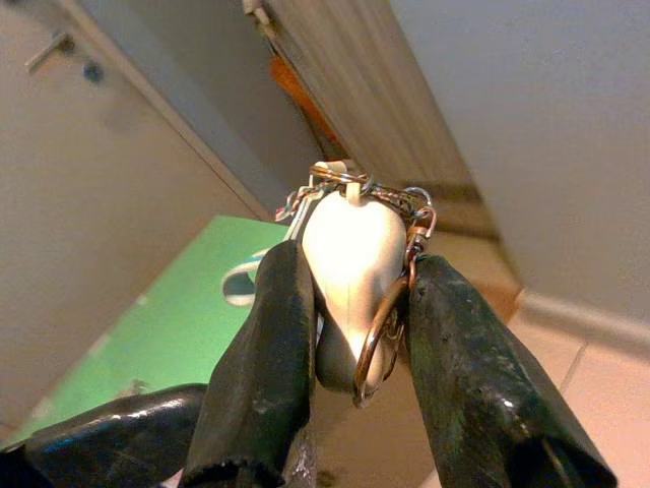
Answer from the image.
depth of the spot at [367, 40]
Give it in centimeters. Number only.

75.6

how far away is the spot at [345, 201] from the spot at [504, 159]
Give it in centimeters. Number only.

55.4

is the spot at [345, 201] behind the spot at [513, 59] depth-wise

no

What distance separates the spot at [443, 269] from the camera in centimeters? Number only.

8.4

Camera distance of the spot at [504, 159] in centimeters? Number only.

57.4

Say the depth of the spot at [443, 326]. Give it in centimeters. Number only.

7.0

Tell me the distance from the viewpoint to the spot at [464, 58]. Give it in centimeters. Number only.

49.5

